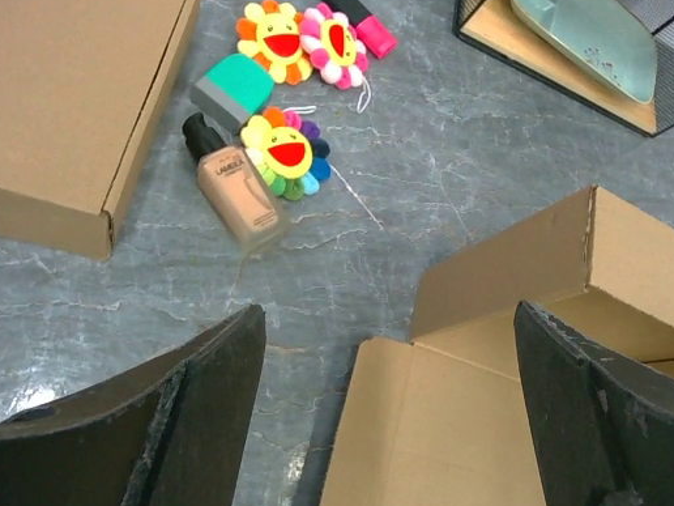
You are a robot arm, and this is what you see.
In this wrist-camera shot, is the box at column 84, row 26 to the right or the left of the foundation bottle at column 233, row 186?
[A] left
[B] right
=> [A] left
Considering only width, is the foundation bottle at column 233, row 186 too wide to pass between fingers opened to 9 cm?
[A] Yes
[B] No
=> [B] No
Down or up in the picture: which way must the foundation bottle at column 233, row 186 go to end up at the box at column 84, row 26?
[A] up
[B] down
=> [A] up
